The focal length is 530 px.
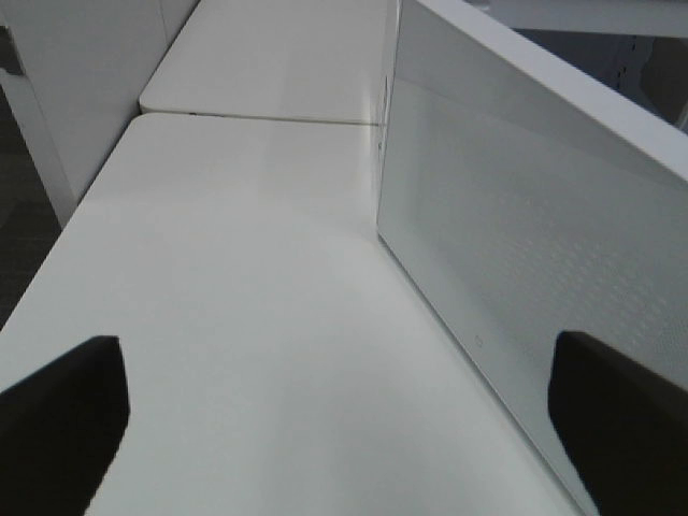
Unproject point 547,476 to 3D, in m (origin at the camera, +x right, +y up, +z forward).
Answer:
(0.144, -0.169, 0.374)

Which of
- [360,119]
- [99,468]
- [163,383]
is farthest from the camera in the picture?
[360,119]

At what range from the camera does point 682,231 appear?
237 mm

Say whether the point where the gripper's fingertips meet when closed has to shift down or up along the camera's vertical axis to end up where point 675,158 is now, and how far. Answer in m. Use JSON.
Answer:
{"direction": "up", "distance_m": 0.065}

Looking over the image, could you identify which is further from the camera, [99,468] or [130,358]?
[130,358]

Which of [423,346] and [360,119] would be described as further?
[360,119]

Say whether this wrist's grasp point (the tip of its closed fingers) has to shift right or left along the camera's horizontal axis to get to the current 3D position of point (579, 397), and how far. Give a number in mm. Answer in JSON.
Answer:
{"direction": "right", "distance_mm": 48}

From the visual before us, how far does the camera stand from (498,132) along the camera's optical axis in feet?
1.093

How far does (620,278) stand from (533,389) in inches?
5.14

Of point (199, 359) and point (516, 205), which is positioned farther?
point (199, 359)

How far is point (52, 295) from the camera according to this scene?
1.586 feet

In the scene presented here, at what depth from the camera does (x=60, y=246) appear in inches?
20.82

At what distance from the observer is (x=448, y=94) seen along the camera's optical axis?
1.218ft

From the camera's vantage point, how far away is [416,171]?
0.442 m

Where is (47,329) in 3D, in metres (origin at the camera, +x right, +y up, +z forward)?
(-0.251, -0.081, 0.457)

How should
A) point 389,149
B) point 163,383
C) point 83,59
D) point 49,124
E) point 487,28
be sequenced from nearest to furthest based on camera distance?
point 487,28, point 163,383, point 389,149, point 49,124, point 83,59

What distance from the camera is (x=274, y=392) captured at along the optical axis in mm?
416

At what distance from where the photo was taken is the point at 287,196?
58.8cm

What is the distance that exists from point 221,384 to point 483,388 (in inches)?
8.14

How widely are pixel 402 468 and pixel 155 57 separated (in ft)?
2.172

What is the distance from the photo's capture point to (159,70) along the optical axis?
785 mm

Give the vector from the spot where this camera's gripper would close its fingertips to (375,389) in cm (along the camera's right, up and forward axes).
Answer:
(2.7, -9.1, 29.9)

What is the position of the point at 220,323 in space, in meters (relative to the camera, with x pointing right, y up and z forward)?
(-0.106, -0.077, 0.464)

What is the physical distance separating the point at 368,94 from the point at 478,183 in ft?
1.374

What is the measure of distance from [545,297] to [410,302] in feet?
0.544

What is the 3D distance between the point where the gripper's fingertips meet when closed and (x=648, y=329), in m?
0.212

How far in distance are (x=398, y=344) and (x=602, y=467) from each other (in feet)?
1.153
